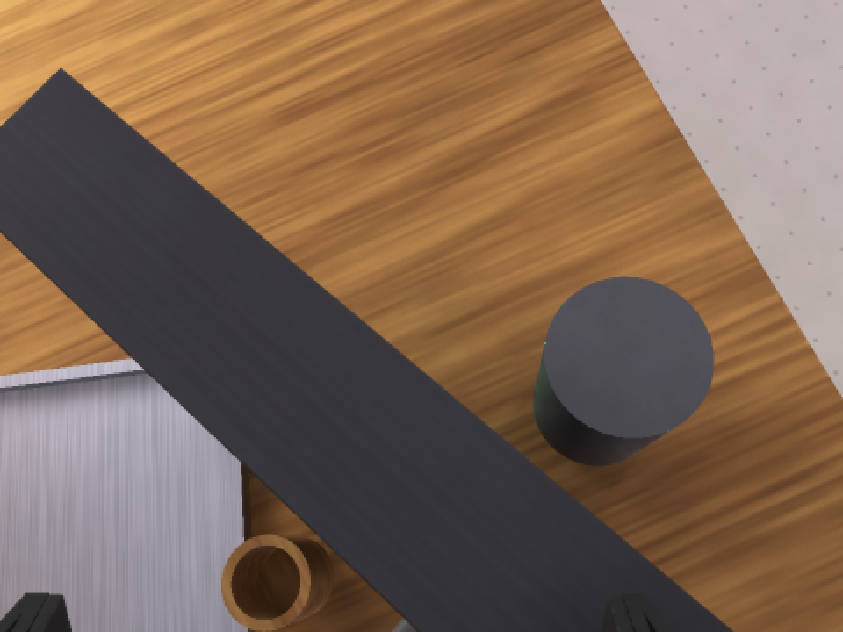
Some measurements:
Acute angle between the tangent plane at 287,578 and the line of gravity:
90 degrees
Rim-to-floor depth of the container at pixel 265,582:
34 millimetres
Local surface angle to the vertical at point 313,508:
90 degrees
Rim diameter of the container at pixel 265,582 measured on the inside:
24 millimetres
